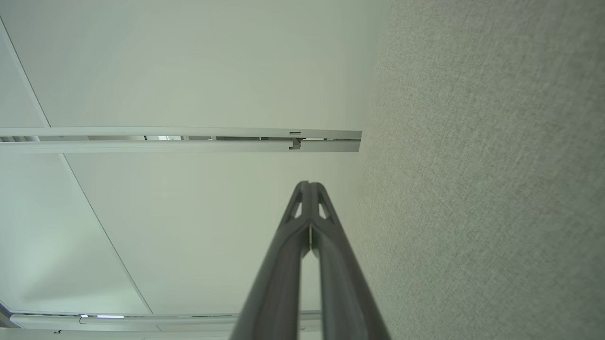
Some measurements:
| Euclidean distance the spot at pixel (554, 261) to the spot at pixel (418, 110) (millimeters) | 156 |
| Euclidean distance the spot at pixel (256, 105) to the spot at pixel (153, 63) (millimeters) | 305 |
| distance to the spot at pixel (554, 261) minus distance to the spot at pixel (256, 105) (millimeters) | -597 |
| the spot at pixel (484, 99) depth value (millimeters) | 148 |
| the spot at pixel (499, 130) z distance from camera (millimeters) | 138 |
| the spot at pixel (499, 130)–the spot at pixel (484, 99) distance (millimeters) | 24 |
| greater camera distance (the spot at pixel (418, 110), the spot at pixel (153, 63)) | spot at pixel (153, 63) |
